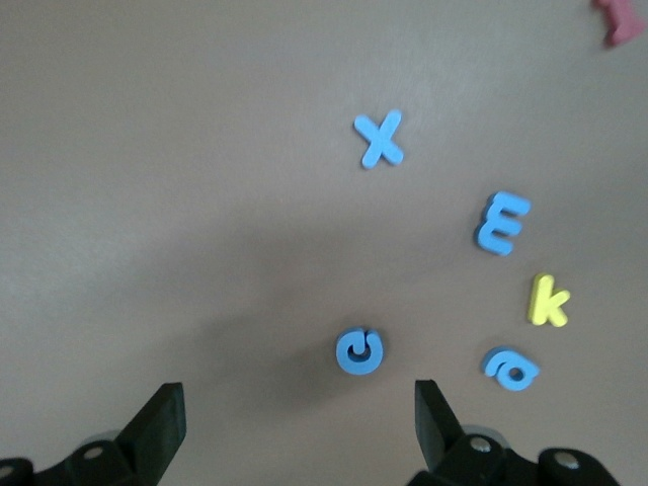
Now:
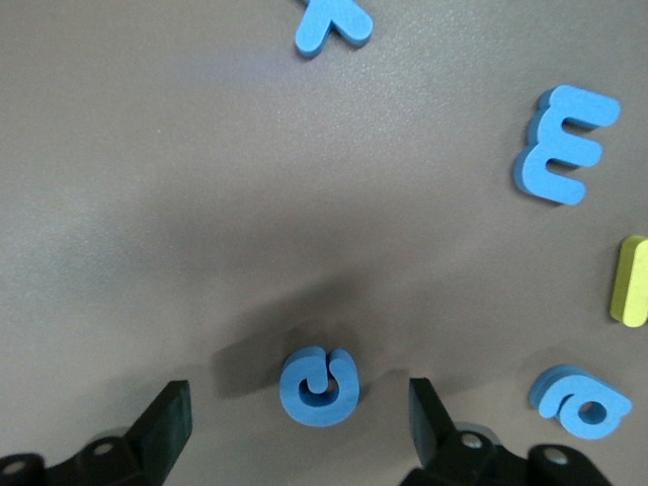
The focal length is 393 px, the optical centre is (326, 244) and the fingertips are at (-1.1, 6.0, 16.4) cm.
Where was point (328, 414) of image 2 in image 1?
[363, 367]
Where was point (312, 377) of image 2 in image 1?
[356, 344]
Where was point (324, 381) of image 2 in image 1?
[362, 347]
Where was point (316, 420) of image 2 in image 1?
[356, 370]
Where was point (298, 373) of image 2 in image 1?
[347, 341]
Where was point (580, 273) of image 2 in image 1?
[511, 293]
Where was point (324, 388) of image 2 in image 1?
[362, 351]
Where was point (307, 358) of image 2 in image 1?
[354, 333]
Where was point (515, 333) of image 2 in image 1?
[473, 326]
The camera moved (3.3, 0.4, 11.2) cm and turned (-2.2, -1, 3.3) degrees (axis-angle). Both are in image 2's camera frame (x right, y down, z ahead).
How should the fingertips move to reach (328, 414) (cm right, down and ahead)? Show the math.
In image 1: (363, 367)
Lens distortion: small
Corrected for the turn = (363, 367) rotated by (2.2, 1, -3.3) degrees = (376, 348)
Shift in y = 348 - 414 = -66 px
Pixels from centre = 348 - 244 = 104 px
Depth = (focal length × move down - pixels from centre × move ahead) / shift = (393 × 0.4 - 104 × 11.2) / (-66) = (157.2 - 1164.8) / (-66) = -1007.6 / (-66) = 15.3 cm
Right of the camera = (x - centre x) × depth / focal length = (328 - 326) × 15.3 / 393 = 0.1 cm
Down from the camera = (y - centre y) × depth / focal length = (414 - 244) × 15.3 / 393 = 6.6 cm
Offset = (right, down, depth) - fingertips = (0.1, 6.6, 15.3) - (-1.1, 6.0, 16.4) = (1.2, 0.6, -1.1) cm
Between the fingers? yes
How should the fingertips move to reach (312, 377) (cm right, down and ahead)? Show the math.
In image 1: (356, 344)
Lens distortion: small
Corrected for the turn = (356, 344) rotated by (2.2, 1, -3.3) degrees = (368, 326)
Shift in x = 368 - 312 = 56 px
Pixels from centre = 368 - 326 = 42 px
Depth = (focal length × move right - pixels from centre × move ahead) / shift = (393 × 3.3 - 42 × 11.2) / 56 = (1296.9 - 470.4) / 56 = 826.5 / 56 = 14.8 cm
Right of the camera = (x - centre x) × depth / focal length = (312 - 326) × 14.8 / 393 = -0.5 cm
Down from the camera = (y - centre y) × depth / focal length = (377 - 244) × 14.8 / 393 = 5.0 cm
Offset = (right, down, depth) - fingertips = (-0.5, 5.0, 14.8) - (-1.1, 6.0, 16.4) = (0.6, -1.0, -1.6) cm
Between the fingers? maybe
